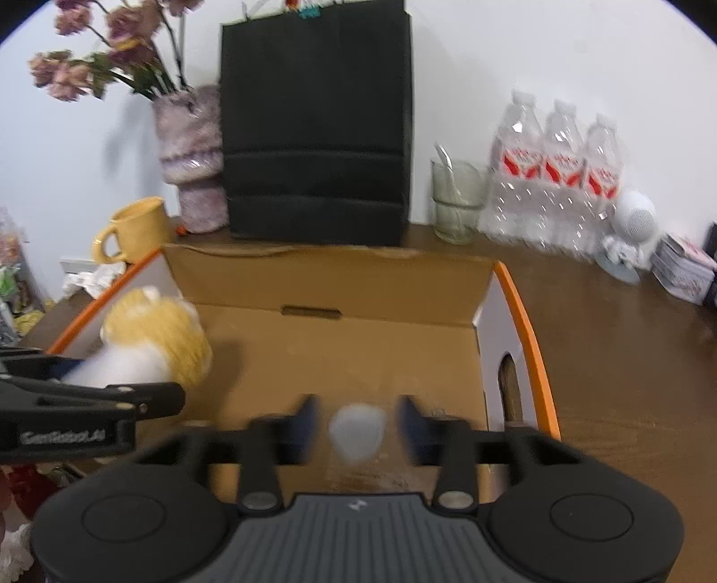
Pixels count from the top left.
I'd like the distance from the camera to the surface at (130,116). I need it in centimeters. 48.8 cm
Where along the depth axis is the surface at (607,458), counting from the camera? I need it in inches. 7.2 in
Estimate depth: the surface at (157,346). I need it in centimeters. 16.4 cm
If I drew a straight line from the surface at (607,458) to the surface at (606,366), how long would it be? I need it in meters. 0.108 m
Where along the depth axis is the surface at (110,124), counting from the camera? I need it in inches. 19.8 in
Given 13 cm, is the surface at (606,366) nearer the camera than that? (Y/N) N
